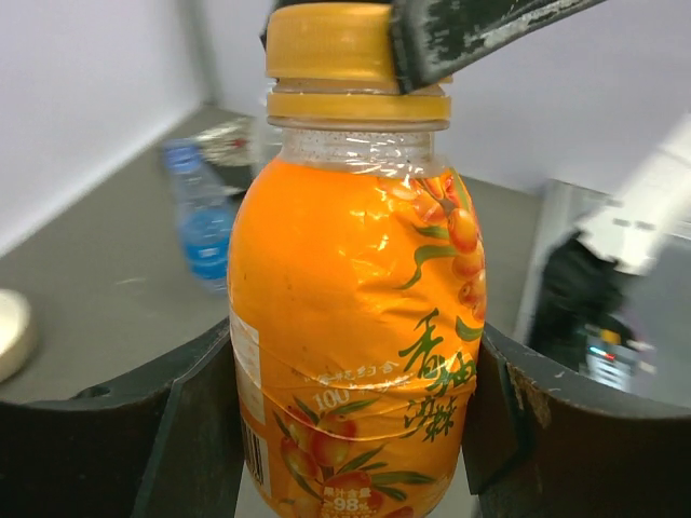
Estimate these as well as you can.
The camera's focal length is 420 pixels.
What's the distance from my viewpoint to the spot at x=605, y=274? Around 413 millimetres.
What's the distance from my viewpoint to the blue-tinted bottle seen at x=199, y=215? Around 460 millimetres.
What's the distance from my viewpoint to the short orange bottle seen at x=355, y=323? Around 78 millimetres.
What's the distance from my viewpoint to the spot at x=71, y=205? Around 682 millimetres.
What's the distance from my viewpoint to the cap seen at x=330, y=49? Around 75 millimetres.
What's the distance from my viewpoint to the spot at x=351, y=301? Around 77 millimetres.
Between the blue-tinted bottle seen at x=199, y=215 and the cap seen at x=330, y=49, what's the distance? Around 418 millimetres.
